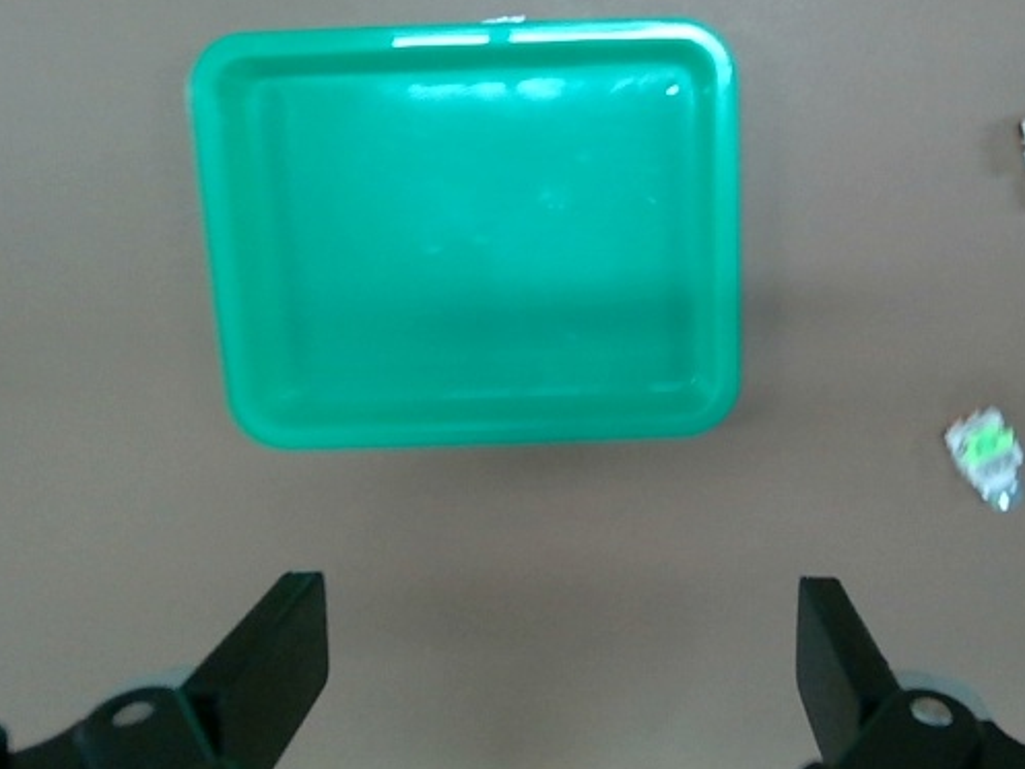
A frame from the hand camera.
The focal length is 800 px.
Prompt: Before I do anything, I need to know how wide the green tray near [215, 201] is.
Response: ~33.6 centimeters

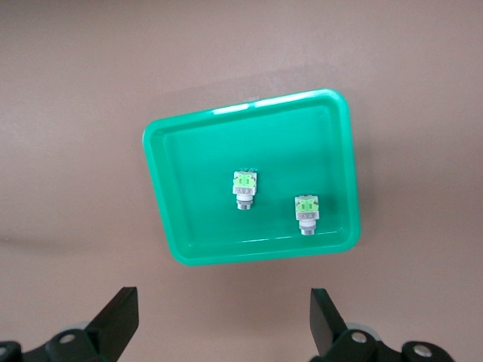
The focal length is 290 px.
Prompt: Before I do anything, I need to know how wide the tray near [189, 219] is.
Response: ~33.5 centimeters

